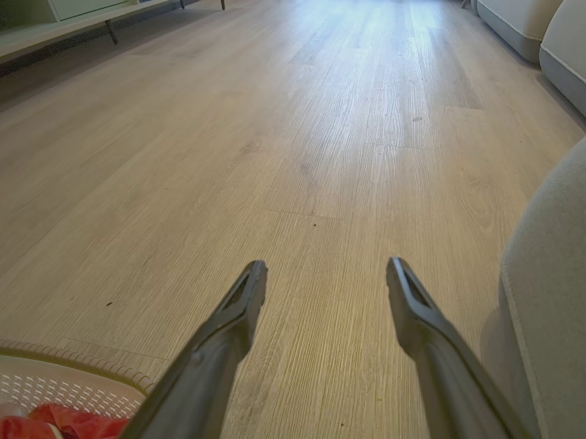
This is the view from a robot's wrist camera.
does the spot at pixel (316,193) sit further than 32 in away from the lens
nope
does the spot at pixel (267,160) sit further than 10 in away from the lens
yep
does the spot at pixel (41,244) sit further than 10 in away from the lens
yep
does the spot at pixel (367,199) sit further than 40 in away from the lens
nope
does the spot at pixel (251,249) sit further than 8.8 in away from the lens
yep
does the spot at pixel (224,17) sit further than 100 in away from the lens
nope
